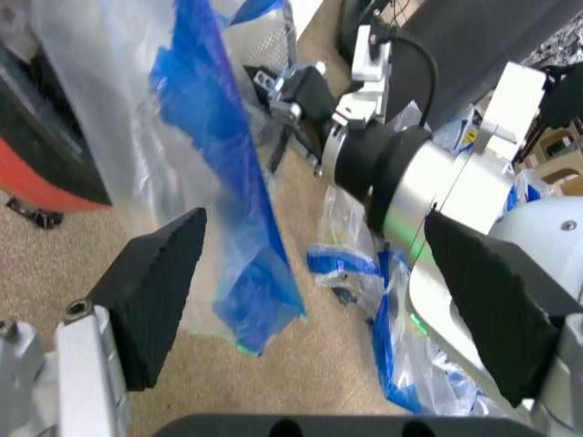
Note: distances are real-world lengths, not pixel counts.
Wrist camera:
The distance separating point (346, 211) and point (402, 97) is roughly 10 inches.
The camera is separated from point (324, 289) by 28 inches.
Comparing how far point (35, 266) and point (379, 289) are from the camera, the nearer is point (35, 266).
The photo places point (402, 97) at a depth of 29 inches.
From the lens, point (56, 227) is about 17 inches away.
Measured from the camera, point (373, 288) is 28 inches away.
